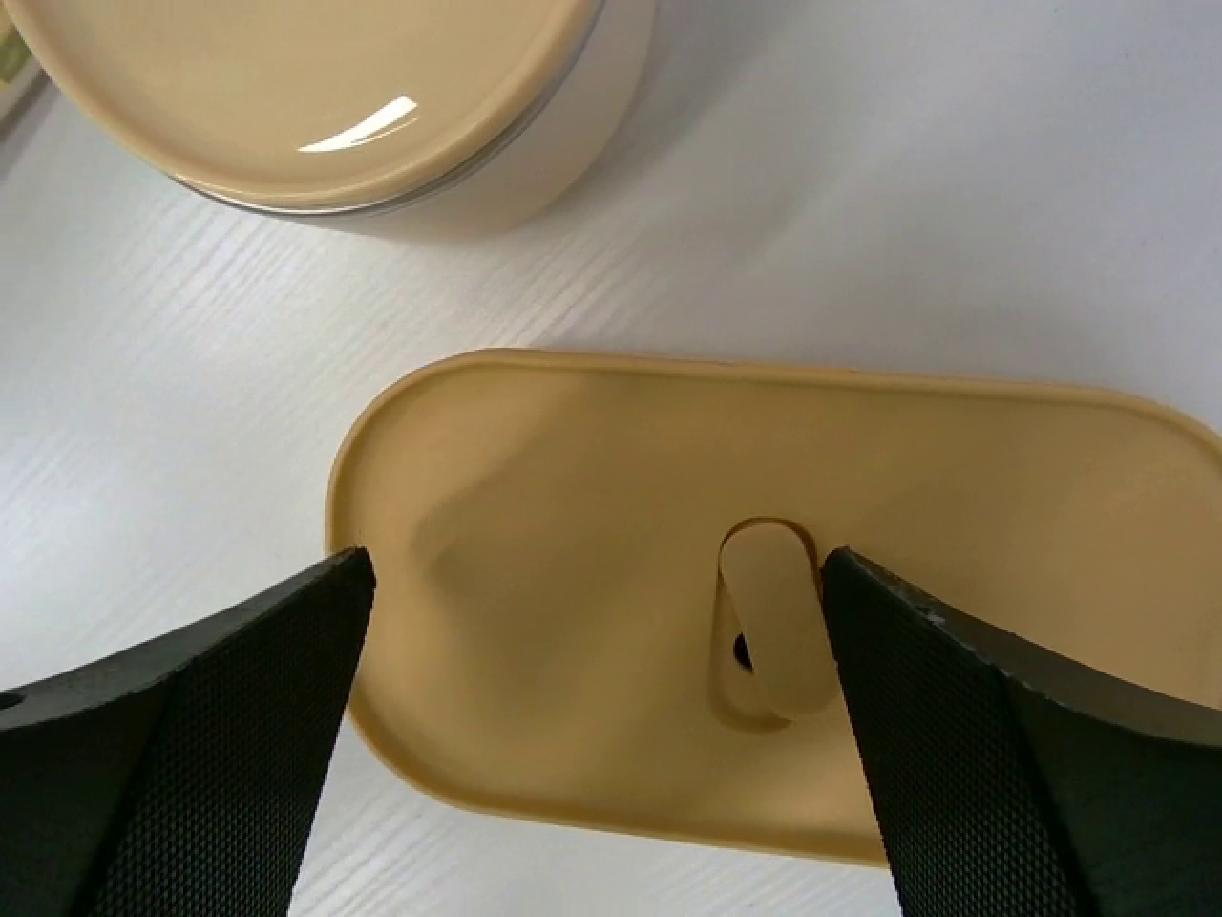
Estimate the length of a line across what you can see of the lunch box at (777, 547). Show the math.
Real size ≈ 10.3 cm
Edge pixels: (757, 848), (790, 368)
Size in pixels = √((790 − 757)² + (848 − 368)²) = 481 px
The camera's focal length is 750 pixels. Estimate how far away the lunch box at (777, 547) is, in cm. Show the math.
Depth = focal length × real size / size in pixels = 750 × 10.3 / 481 = 16.1 cm
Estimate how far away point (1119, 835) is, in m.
0.07
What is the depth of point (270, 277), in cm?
20.5
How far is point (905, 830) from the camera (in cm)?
11.0
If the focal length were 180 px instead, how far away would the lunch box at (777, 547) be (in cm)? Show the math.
Depth = focal length × real size / size in pixels = 180 × 10.3 / 481 = 3.9 cm
